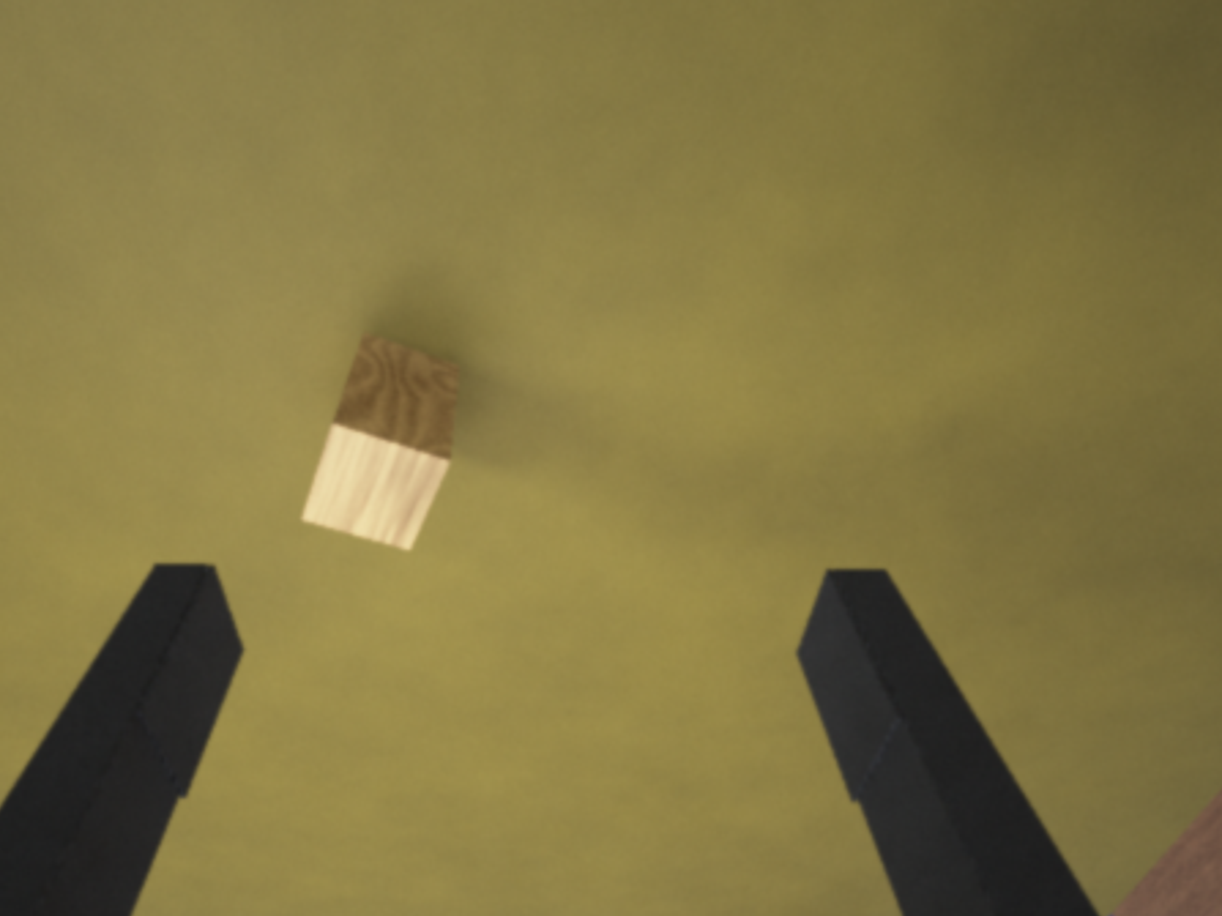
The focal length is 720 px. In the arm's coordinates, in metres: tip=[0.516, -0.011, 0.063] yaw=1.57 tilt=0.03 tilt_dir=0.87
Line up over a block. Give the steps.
Block: pixel (386, 444)
Going straight down, the gripper lands at: (515, 358)
Error right in the picture: about -0.029 m
Error up in the picture: about 0.002 m
Picture right, in the arm's axes = (cos(yaw), sin(yaw)) = (cos(1.57), sin(1.57)) = (0.001, 1.000)
Picture up, in the arm's axes = (-sin(yaw), cos(yaw)) = (-1.000, 0.001)
Move = error right * picture right + error up * picture up = -0.029 * (0.001, 1.000) + 0.002 * (-1.000, 0.001) = (-0.002, -0.029) m
Target = tip + move = (0.516, -0.011) + (-0.002, -0.029) = (0.514, -0.040) m
Distance to move = sqrt((-0.002)^2 + (-0.029)^2) = 0.029 m
Lined up to begin with (within 0.02 m)? 0.029 >= 0.02, so no
